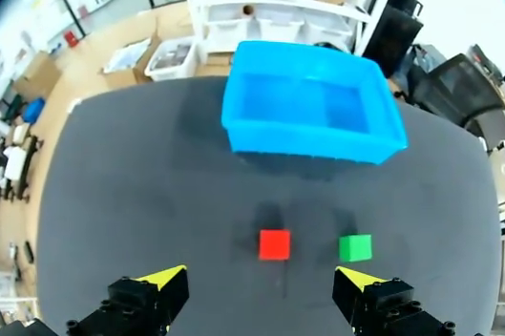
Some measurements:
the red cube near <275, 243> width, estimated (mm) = 33
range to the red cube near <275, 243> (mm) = 205
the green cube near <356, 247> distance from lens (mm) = 207
